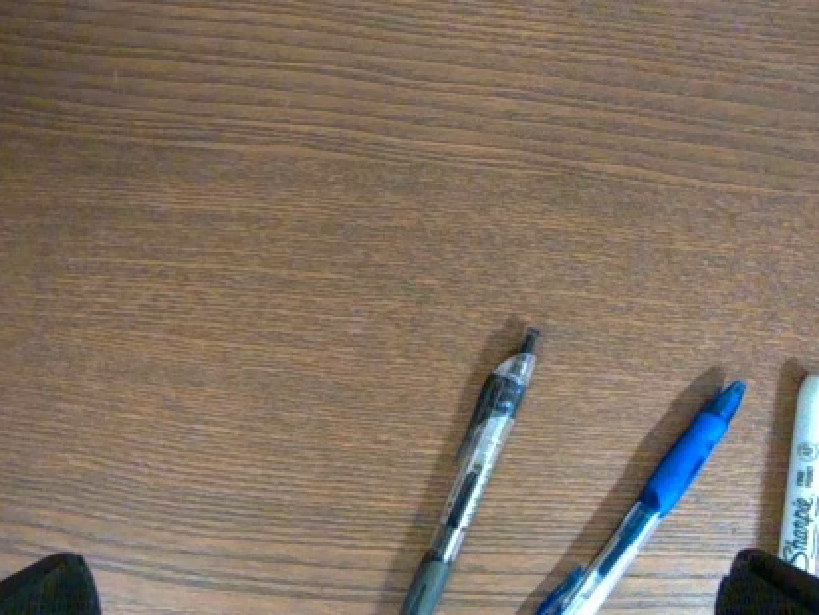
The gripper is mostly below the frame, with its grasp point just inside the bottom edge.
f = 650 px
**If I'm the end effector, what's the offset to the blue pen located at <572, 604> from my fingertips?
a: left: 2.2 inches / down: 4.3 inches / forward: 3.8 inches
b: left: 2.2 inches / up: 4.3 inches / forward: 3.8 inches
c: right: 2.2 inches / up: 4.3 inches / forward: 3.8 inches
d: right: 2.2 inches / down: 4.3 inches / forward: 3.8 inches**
d

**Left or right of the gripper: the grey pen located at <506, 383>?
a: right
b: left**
a

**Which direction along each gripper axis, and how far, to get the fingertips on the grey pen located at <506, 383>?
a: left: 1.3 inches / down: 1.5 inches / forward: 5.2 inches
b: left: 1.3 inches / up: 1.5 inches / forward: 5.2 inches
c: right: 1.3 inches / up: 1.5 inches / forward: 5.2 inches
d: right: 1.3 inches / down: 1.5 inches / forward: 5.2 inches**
d

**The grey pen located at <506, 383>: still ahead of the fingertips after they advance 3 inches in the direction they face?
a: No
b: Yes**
b

